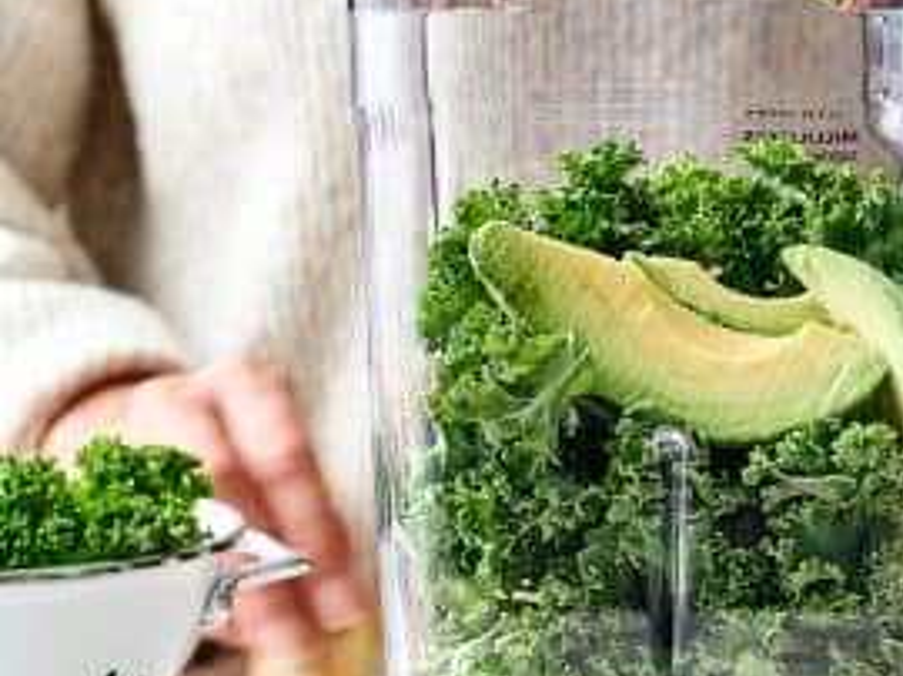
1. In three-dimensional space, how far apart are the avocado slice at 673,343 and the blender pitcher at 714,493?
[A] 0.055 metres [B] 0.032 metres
B
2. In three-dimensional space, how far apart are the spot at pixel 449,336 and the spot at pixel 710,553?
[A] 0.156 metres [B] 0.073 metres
B
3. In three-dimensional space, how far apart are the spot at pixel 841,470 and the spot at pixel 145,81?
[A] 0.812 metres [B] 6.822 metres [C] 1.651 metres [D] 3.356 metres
A
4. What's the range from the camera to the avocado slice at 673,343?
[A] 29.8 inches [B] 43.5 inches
B
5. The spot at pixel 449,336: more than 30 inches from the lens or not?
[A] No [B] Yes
B
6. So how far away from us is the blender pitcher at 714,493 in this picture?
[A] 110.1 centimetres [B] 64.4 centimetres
A
